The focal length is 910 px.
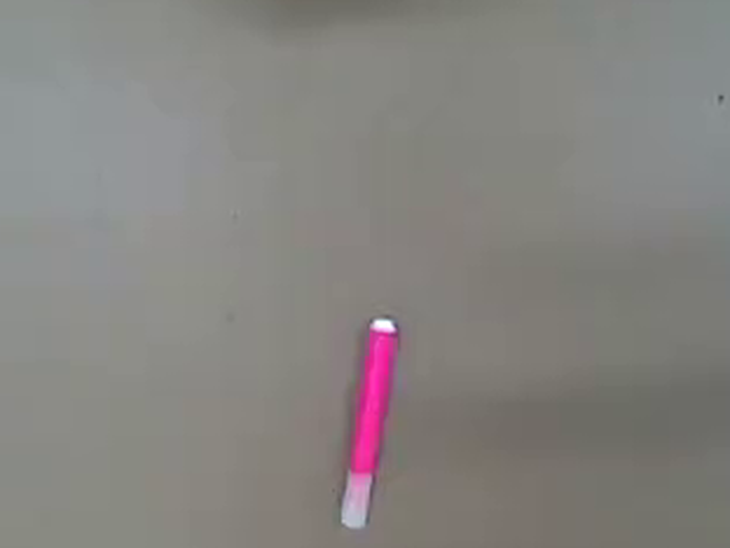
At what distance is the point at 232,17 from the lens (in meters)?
0.547

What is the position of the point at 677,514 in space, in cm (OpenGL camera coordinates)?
(20.2, -15.5, -57.8)

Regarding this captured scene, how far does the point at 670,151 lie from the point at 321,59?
0.216 meters

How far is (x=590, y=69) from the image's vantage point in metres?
0.556

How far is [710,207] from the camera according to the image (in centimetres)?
56.5

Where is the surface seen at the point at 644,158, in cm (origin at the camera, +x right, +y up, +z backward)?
(16.8, 6.9, -56.1)

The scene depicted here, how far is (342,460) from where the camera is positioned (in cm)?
56.7

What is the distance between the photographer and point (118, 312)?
556 millimetres

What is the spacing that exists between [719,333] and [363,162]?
9.65 inches

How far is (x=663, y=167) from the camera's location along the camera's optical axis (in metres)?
0.562

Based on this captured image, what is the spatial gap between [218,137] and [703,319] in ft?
1.042

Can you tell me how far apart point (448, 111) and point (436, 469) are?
0.220 meters

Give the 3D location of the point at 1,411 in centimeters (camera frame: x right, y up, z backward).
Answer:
(-22.9, -8.6, -55.8)

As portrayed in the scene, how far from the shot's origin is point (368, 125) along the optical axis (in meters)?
0.554

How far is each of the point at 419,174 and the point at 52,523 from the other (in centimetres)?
32.0

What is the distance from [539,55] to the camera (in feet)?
1.819

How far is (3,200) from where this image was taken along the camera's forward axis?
0.549m

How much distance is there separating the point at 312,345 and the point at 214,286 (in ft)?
0.230
